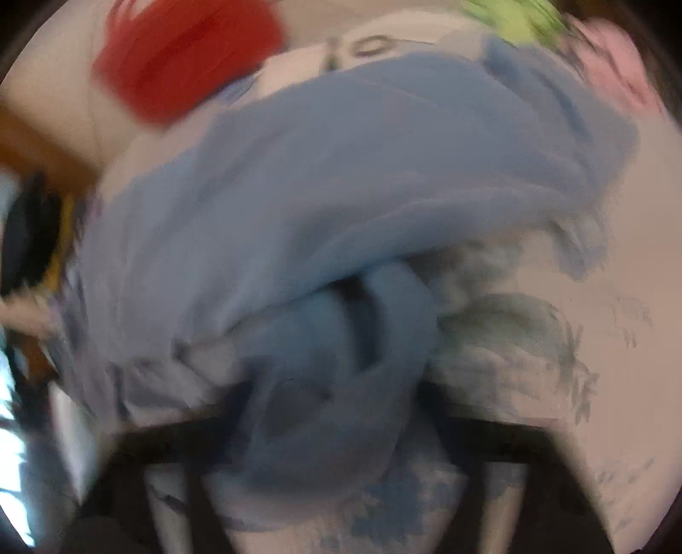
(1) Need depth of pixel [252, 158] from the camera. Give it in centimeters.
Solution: 22.0 cm.
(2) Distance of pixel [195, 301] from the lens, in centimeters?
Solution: 19.1 cm.
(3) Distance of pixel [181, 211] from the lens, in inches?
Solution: 9.1 in.
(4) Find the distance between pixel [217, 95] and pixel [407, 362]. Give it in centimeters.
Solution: 48.2 cm.
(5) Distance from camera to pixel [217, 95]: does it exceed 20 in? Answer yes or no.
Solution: No.
